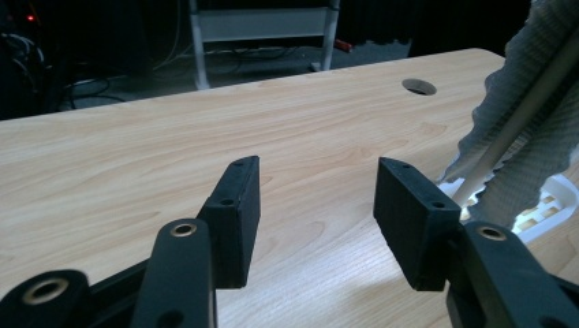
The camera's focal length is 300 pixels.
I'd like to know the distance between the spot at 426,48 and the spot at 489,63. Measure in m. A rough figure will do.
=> 0.93 metres
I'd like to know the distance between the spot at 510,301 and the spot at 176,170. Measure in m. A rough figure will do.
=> 0.26 metres
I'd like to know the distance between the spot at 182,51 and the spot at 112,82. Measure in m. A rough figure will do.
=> 0.42 metres
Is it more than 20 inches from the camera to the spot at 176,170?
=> nope
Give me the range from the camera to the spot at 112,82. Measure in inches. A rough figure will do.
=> 62 inches
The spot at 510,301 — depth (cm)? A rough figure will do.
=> 5 centimetres
